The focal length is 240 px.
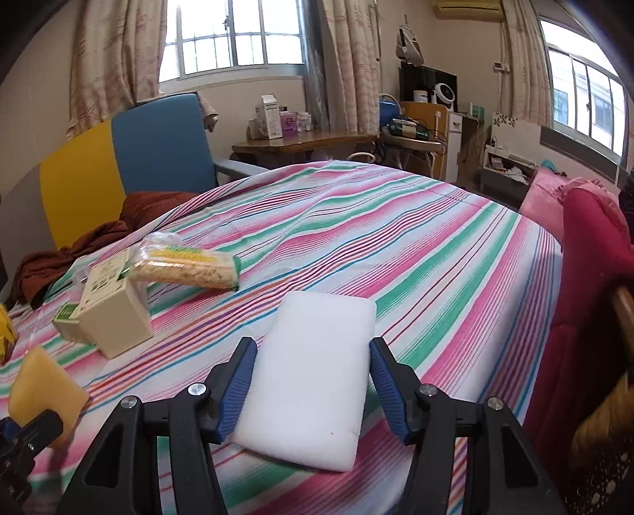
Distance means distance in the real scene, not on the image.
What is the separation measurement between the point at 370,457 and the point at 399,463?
0.048ft

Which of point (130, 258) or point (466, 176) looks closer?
point (130, 258)

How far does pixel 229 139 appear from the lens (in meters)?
1.09

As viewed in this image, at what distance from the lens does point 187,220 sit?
352 mm

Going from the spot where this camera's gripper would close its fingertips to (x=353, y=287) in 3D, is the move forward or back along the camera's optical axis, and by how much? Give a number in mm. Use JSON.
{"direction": "forward", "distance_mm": 62}

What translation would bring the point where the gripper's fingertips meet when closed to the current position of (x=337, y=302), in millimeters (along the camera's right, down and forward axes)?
(14, -22, 10)

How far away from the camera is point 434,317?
0.15 m

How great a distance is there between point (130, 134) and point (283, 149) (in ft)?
1.99

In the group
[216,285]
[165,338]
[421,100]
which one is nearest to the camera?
[165,338]

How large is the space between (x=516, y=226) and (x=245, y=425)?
40.0cm

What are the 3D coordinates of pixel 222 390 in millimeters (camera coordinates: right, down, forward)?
(-32, 41, 77)

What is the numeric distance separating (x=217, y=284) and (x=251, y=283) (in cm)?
3.0

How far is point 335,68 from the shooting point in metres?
0.99

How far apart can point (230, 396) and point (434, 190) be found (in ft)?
1.45

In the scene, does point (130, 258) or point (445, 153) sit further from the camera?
point (445, 153)

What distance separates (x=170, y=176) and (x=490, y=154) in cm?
248.6

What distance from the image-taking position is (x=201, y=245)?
10.75 inches

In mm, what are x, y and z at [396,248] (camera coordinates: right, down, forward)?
(86, -28, 234)

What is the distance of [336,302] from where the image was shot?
13.9cm

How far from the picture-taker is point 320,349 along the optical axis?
11.6 centimetres

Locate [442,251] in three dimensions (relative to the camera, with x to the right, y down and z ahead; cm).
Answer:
(13.4, -2.6, 22.3)

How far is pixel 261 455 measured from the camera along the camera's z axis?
0.311ft

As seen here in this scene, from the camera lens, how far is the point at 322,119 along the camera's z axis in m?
1.24

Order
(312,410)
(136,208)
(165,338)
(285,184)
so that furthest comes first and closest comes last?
1. (136,208)
2. (285,184)
3. (165,338)
4. (312,410)

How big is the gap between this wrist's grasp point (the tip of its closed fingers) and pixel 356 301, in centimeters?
3.5

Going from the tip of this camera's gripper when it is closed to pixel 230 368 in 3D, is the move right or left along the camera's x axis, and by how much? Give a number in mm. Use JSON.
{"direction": "left", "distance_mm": 34}

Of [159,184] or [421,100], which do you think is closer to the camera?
[159,184]
